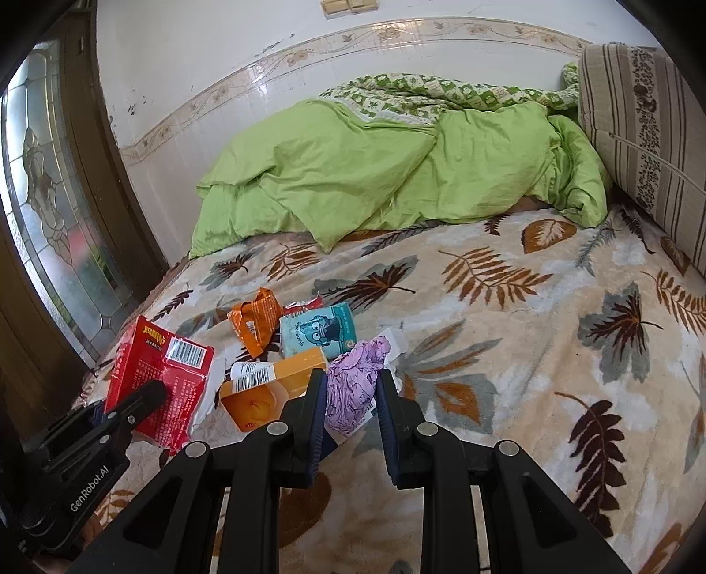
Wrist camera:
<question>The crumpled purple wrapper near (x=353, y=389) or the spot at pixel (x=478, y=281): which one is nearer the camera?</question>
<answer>crumpled purple wrapper near (x=353, y=389)</answer>
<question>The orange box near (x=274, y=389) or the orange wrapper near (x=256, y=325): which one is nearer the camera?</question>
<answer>orange box</answer>
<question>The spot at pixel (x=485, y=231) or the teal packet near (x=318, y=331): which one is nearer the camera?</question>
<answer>teal packet near (x=318, y=331)</answer>
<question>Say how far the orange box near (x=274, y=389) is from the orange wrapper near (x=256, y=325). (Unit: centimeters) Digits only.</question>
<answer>10.9</answer>
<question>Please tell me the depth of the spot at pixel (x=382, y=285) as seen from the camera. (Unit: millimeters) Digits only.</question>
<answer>369</answer>
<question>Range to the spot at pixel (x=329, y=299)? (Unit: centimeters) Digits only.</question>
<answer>37.2</answer>
